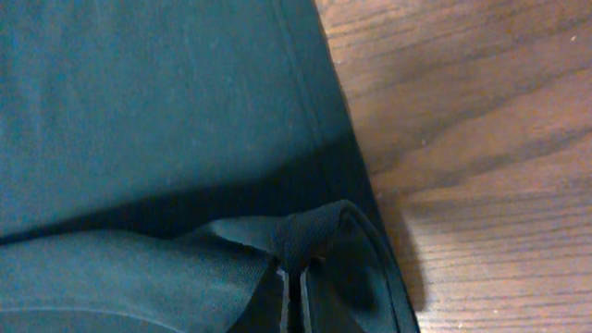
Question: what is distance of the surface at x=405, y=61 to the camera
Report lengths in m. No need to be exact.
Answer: 0.14

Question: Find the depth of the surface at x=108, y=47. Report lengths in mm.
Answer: 180

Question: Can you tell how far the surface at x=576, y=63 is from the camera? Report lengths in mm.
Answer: 119

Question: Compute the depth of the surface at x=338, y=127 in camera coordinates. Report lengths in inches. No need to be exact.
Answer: 6

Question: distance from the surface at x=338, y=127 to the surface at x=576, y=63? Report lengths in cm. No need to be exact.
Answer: 10

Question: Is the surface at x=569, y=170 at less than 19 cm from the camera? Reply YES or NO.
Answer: YES

